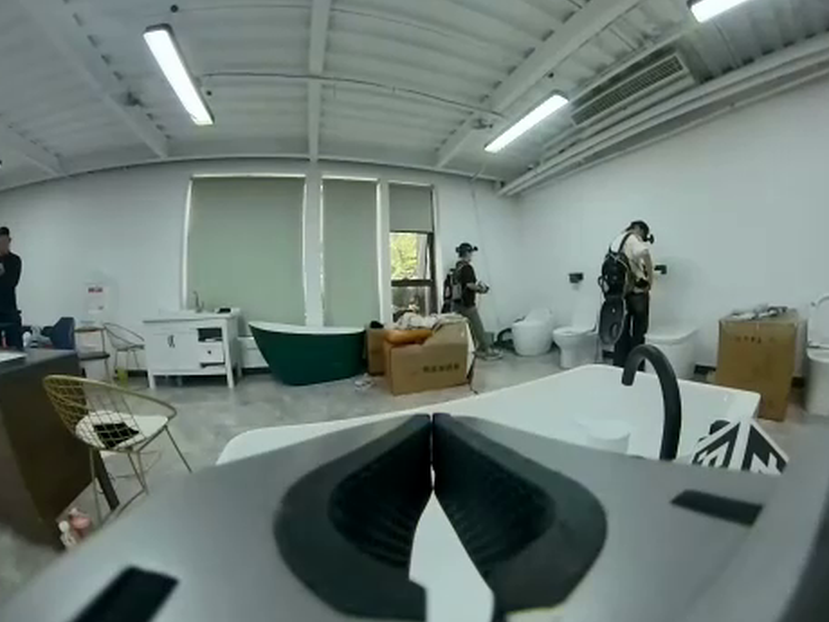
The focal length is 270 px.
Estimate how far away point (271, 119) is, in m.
2.420
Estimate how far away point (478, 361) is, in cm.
324.7
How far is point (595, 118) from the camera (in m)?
2.173
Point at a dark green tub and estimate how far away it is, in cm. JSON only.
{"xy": [310, 350], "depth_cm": 254.0}
